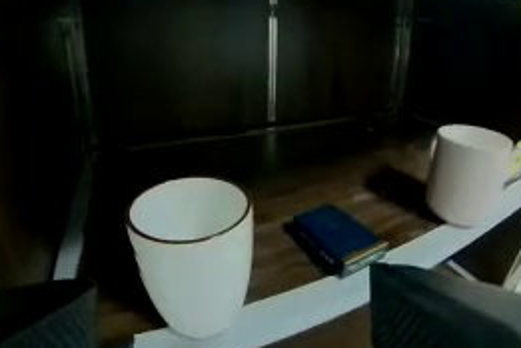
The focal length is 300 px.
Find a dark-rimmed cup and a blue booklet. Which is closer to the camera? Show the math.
Dark-rimmed cup: at (190, 253), depth ~ 15.7 cm
Blue booklet: at (342, 235), depth ~ 26.2 cm
Compare the depths: 15.7 < 26.2
Closer to the camera: dark-rimmed cup
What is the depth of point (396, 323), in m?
0.083
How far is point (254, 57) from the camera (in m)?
0.571
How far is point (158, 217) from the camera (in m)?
0.192
